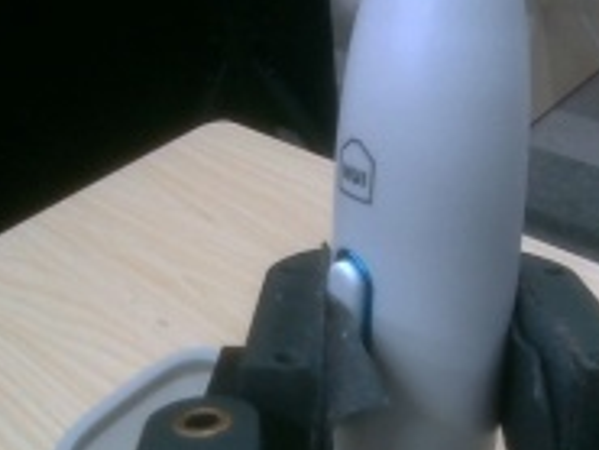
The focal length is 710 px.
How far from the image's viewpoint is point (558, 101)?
68.83 inches

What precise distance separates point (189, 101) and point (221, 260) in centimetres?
83.4

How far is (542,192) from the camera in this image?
4.998 ft

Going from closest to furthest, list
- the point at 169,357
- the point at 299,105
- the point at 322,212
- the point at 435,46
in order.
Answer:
the point at 435,46 → the point at 169,357 → the point at 322,212 → the point at 299,105

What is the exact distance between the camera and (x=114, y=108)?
1154mm

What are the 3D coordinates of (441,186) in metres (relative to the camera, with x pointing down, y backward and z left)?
(-0.005, -0.084, -0.017)

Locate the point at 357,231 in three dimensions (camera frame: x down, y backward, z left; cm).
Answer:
(0.1, -9.0, -0.8)

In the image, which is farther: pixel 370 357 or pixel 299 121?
pixel 299 121

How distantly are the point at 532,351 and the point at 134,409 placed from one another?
347 millimetres

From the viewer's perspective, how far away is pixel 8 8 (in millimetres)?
968

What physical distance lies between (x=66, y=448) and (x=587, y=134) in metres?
1.517

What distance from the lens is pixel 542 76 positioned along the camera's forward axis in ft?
5.349

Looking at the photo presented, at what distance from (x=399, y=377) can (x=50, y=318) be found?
423mm

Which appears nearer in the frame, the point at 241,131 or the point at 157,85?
the point at 241,131

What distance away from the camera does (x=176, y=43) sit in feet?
4.001

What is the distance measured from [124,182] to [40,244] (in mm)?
88

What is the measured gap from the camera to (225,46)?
1.295 m

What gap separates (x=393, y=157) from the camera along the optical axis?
85mm

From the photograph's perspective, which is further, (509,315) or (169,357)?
(169,357)

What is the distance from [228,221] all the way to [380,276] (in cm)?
44.8

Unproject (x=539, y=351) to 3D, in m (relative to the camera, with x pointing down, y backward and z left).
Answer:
(0.015, -0.083, -0.029)

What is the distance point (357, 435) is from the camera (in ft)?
0.308

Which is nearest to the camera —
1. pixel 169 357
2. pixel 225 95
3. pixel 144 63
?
pixel 169 357
